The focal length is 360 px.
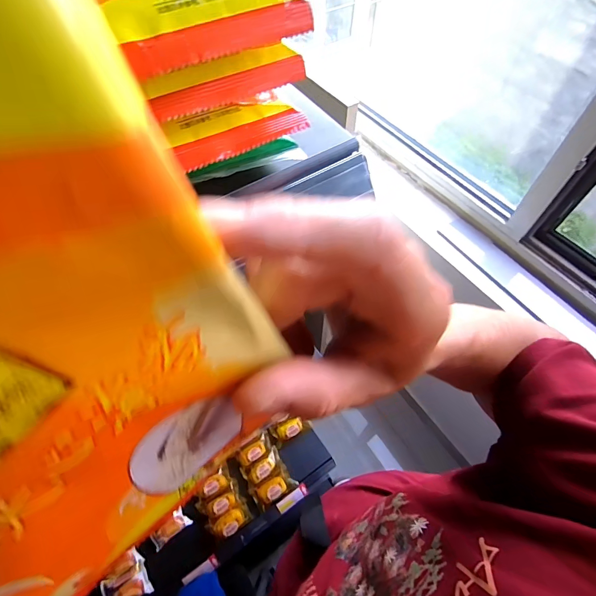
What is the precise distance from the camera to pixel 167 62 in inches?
5.55

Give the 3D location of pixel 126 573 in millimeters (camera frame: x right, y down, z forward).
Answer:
(-424, 682, 885)

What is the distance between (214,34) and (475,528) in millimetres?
348

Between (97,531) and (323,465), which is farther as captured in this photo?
(323,465)

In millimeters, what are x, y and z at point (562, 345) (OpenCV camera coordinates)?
(221, 40, 299)

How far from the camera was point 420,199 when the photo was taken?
108.1 cm

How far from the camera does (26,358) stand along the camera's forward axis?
2.65 inches

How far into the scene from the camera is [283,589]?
433 mm

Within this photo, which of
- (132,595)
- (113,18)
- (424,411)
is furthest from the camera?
(424,411)

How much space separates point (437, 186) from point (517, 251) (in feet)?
0.941

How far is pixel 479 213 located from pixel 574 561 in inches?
35.39

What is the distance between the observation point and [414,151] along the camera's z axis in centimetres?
105.6

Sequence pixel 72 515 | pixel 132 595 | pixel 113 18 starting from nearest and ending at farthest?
pixel 72 515 → pixel 113 18 → pixel 132 595

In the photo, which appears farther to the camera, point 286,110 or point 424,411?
point 424,411

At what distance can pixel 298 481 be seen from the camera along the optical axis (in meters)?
1.030

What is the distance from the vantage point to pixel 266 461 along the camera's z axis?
102.2 centimetres

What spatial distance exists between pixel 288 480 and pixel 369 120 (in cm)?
109.9

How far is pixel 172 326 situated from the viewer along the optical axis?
84mm

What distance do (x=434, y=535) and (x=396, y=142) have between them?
1.052m

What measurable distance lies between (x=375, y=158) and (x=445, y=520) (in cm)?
108.0

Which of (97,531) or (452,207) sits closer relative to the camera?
(97,531)

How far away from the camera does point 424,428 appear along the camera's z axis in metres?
1.490

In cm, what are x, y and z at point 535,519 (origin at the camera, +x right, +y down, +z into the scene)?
(15.6, 14.5, 23.4)
